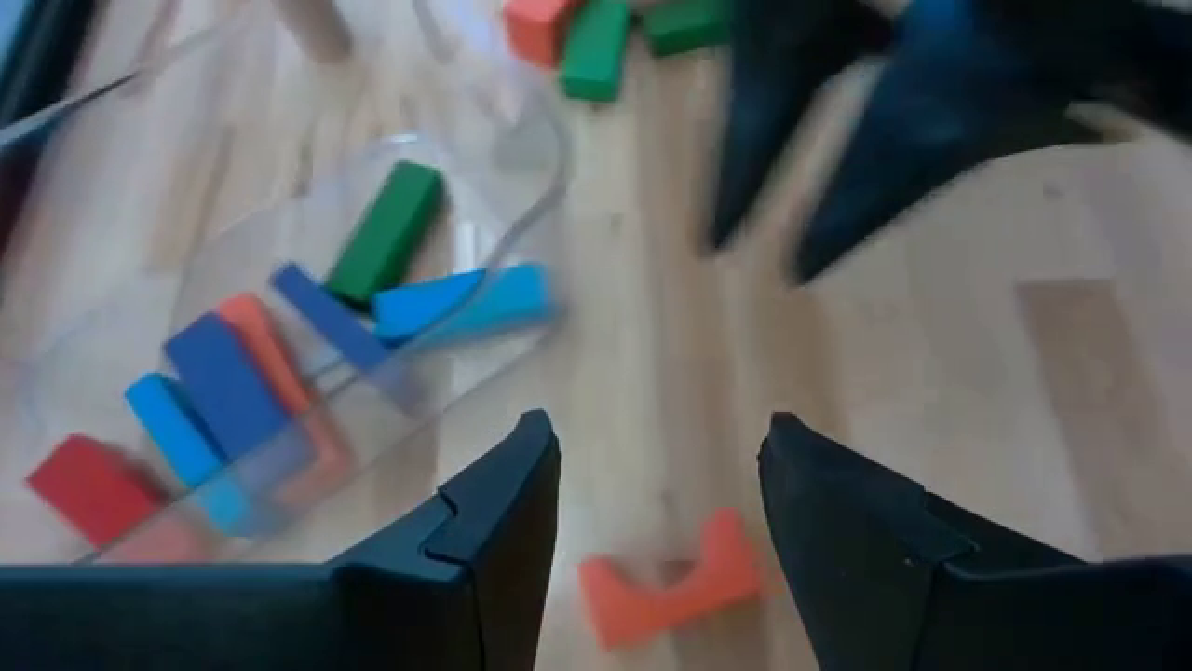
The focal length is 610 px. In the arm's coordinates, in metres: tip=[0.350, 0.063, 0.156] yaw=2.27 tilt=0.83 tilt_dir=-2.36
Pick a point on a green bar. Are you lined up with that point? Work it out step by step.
Green bar: pixel (369, 269)
Spot straight below the gripper: (663, 556)
Offset right in the picture ≈ -0.125 m
Offset up in the picture ≈ 0.121 m
Picture right, in the arm's axes = (cos(yaw), sin(yaw)) = (cos(2.27), sin(2.27)) = (-0.644, 0.765)
Picture up, in the arm's axes = (-sin(yaw), cos(yaw)) = (-0.765, -0.644)
Move = offset right × picture right + offset up × picture up = -0.125 × (-0.644, 0.765) + 0.121 × (-0.765, -0.644) = (-0.012, -0.174) m
New position = tip + move = (0.350, 0.063) + (-0.012, -0.174) = (0.338, -0.111) m
Distance to move = √((-0.012)² + (-0.174)²) = 0.174 m
Lined up (within 0.02 m)? 0.174 ≥ 0.02, so no
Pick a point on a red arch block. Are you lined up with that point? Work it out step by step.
Red arch block: pixel (636, 612)
Spot straight below the gripper: (663, 556)
Offset right in the picture ≈ -0.010 m
Offset up in the picture ≈ -0.021 m
Picture right, in the arm's axes = (cos(yaw), sin(yaw)) = (cos(2.27), sin(2.27)) = (-0.644, 0.765)
Picture up, in the arm's axes = (-sin(yaw), cos(yaw)) = (-0.765, -0.644)
Move = offset right × picture right + offset up × picture up = -0.010 × (-0.644, 0.765) + (-0.021) × (-0.765, -0.644) = (0.023, 0.006) m
New position = tip + move = (0.350, 0.063) + (0.023, 0.006) = (0.373, 0.069) m
Distance to move = √(0.023² + 0.006²) = 0.024 m
Lined up (within 0.02 m)? 0.024 ≥ 0.02, so no
